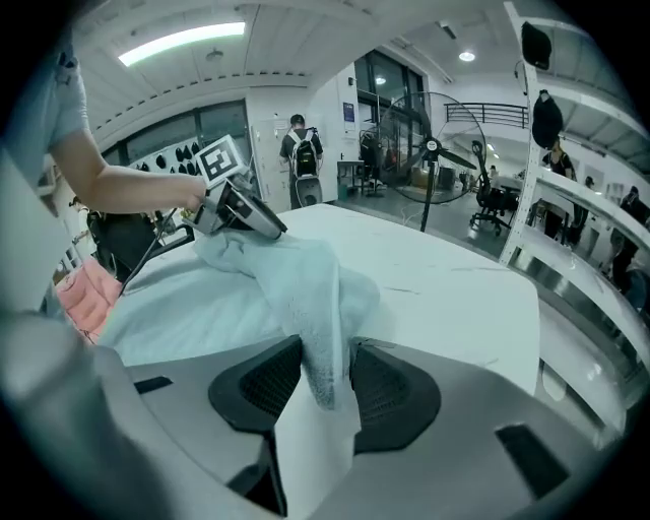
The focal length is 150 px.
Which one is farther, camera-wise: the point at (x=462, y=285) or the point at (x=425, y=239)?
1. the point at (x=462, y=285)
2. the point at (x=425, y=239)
2
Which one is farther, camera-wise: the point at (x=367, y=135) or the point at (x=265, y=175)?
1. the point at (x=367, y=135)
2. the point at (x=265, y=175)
1
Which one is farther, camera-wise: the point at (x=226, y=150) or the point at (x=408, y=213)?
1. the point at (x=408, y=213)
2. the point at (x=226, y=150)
1
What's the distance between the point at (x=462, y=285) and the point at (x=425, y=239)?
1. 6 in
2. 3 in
1
